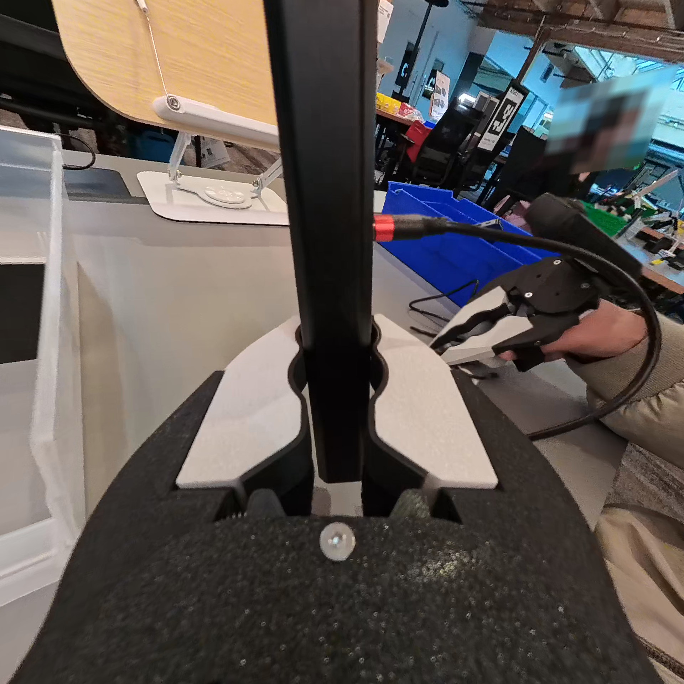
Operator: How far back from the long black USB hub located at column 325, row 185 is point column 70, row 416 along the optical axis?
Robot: Around 5.3 centimeters, I think.
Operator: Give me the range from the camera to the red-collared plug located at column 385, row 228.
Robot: Roughly 9.3 centimeters from the viewpoint.
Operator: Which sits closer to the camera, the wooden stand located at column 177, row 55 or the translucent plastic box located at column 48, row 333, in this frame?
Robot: The translucent plastic box is closer to the camera.
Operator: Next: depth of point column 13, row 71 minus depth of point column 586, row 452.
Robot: Point column 13, row 71 is farther by 75.9 centimeters.
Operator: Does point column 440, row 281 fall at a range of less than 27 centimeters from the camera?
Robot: no
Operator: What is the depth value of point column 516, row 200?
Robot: Close to 180.2 centimeters.
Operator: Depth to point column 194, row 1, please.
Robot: About 29.4 centimeters.
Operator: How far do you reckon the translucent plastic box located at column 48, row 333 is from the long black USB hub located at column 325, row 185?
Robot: My estimate is 11.5 centimeters.
